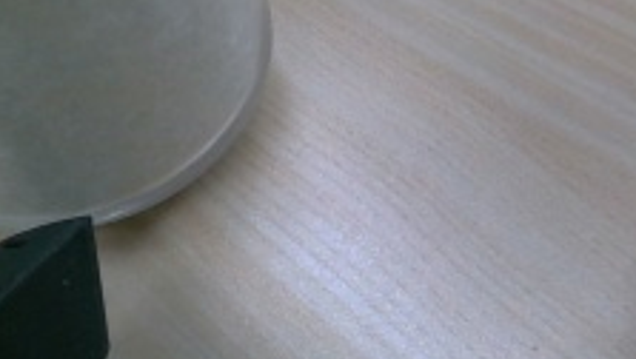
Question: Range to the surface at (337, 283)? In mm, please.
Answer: About 121 mm

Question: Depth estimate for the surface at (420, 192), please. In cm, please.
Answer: About 12.9 cm

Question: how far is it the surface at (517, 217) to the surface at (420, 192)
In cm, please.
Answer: About 2.0 cm

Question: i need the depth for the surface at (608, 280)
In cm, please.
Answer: About 11.8 cm

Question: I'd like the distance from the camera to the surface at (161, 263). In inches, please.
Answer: About 4.9 in

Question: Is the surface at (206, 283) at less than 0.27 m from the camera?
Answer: Yep

